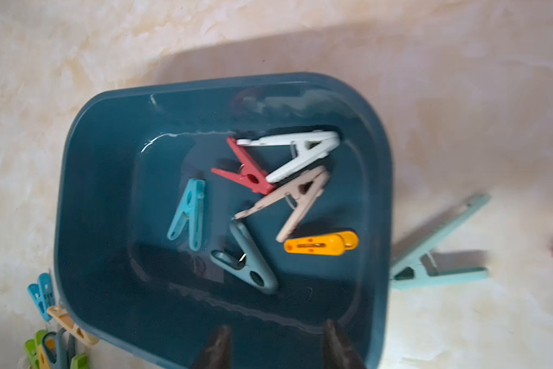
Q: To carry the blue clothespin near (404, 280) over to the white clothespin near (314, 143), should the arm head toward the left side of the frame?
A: yes
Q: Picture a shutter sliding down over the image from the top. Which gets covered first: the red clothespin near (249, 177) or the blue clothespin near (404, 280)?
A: the red clothespin
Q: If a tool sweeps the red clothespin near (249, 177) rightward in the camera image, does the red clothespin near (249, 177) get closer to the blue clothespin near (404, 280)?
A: yes
